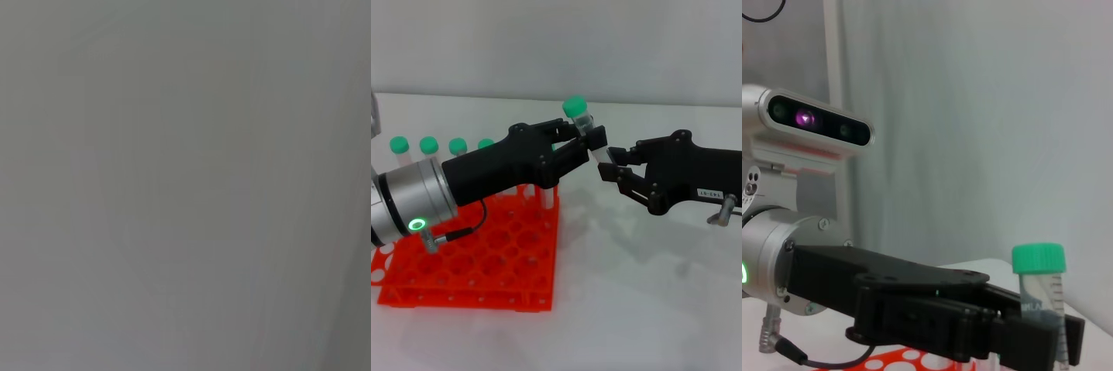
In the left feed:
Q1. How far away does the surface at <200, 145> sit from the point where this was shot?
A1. 0.647 m

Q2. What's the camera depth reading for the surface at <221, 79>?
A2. 0.641 m

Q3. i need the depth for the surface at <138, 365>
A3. 0.688 m

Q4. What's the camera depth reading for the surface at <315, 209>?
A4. 0.818 m

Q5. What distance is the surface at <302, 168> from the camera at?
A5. 0.776 m

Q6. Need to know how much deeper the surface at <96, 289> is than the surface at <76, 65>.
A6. 0.091 m

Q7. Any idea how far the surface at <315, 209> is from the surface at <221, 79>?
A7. 0.226 m

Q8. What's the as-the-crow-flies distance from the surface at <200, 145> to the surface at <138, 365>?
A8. 0.184 m

